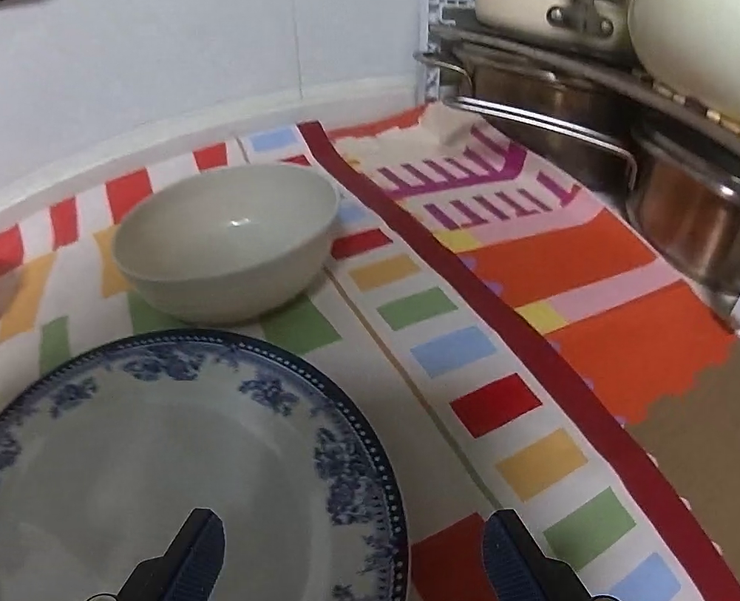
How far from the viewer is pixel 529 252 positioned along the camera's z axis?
0.283 meters

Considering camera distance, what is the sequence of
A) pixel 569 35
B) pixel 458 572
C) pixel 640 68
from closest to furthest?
1. pixel 458 572
2. pixel 640 68
3. pixel 569 35

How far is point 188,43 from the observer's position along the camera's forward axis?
0.334 m

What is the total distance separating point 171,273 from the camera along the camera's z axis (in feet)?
0.798

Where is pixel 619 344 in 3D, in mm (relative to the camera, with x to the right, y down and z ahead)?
(134, 18, 219)

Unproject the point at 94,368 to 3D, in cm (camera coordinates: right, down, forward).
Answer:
(-13.4, 2.8, 19.1)

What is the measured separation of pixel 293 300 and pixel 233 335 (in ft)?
0.154

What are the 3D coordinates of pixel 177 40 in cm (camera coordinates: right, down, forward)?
(-16.1, -23.8, 32.8)

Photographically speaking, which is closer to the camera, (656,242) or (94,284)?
(94,284)

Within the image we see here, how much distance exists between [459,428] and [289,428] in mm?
69

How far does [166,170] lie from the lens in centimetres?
35.4

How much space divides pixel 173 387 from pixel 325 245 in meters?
0.096

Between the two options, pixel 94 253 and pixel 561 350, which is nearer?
pixel 561 350

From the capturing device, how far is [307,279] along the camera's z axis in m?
0.216

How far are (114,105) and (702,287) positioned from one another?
1.607 feet

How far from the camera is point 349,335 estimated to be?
221mm

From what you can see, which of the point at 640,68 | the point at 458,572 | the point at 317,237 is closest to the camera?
the point at 458,572

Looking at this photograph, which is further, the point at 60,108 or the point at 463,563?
the point at 60,108

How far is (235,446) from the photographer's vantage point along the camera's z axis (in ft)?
0.557

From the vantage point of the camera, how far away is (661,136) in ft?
0.845

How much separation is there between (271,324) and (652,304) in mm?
226

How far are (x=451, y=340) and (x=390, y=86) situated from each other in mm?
334

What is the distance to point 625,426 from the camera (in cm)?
17.9
